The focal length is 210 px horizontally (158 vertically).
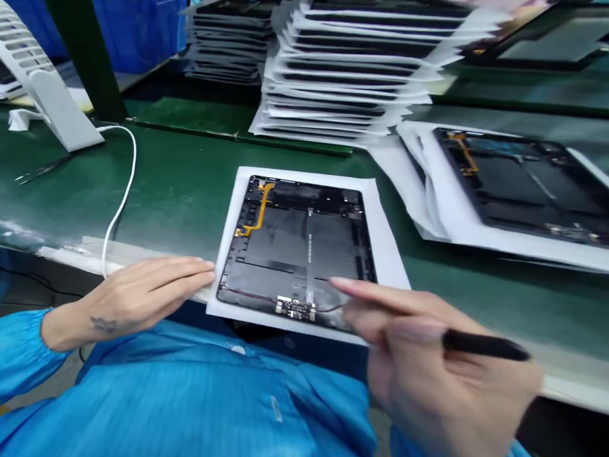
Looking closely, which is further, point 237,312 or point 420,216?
point 420,216

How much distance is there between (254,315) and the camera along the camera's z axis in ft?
0.72

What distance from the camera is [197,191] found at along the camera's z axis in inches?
11.02

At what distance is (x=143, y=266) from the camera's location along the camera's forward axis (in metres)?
0.16

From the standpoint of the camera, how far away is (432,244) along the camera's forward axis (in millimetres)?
367

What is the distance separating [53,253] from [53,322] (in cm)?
9.8

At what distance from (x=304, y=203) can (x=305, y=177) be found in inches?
2.51

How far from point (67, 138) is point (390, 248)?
0.49 metres

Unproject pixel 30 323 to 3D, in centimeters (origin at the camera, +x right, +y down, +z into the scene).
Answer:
(-23.0, 12.2, 11.1)

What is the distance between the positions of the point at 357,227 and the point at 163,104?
0.48 m

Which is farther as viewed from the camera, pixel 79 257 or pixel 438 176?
pixel 438 176

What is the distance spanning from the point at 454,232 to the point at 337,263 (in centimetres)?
11.7

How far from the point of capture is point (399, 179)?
0.40 meters

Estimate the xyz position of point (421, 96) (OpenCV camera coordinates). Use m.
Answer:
(0.136, -0.229, 0.377)

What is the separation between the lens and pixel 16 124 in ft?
0.63

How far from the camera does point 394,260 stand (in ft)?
1.06

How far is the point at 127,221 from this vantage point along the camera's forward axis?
210mm

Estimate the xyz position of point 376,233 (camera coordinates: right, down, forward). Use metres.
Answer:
(0.075, 0.007, 0.337)

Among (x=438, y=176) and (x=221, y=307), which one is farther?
(x=438, y=176)

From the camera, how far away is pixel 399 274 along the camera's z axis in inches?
12.37

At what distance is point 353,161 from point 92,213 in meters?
0.44
